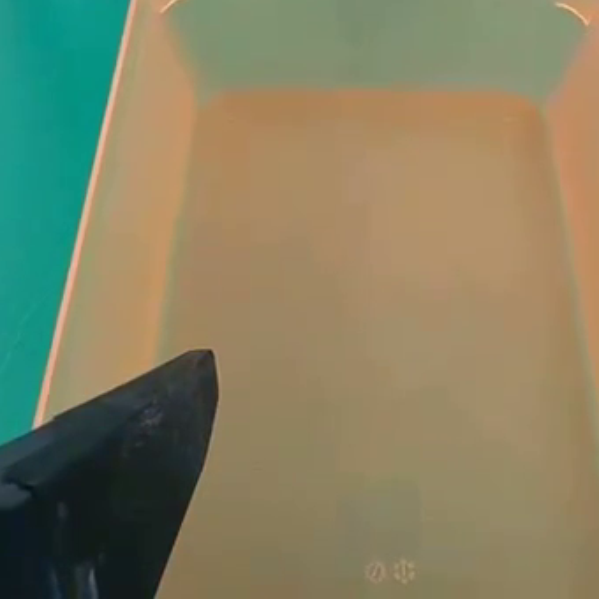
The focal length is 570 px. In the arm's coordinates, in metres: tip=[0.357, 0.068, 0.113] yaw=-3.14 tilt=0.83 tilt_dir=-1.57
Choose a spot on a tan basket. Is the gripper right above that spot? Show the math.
Tan basket: pixel (381, 300)
Where the gripper would land: (387, 470)
Gap right in the picture ≈ -0.002 m
Gap up in the picture ≈ 0.068 m
Picture right, in the arm's axes = (cos(yaw), sin(yaw)) = (cos(-3.14), sin(-3.14)) = (-1.000, -0.002)
Picture up, in the arm's axes = (-sin(yaw), cos(yaw)) = (0.002, -1.000)
Move = gap right × picture right + gap up × picture up = -0.002 × (-1.000, -0.002) + 0.068 × (0.002, -1.000) = (0.002, -0.068) m
Goal = tip + move = (0.357, 0.068) + (0.002, -0.068) = (0.359, 0.000) m
Length of the move = √(0.002² + (-0.068)²) = 0.068 m
Lined up (within 0.02 m)? 0.068 ≥ 0.02, so no
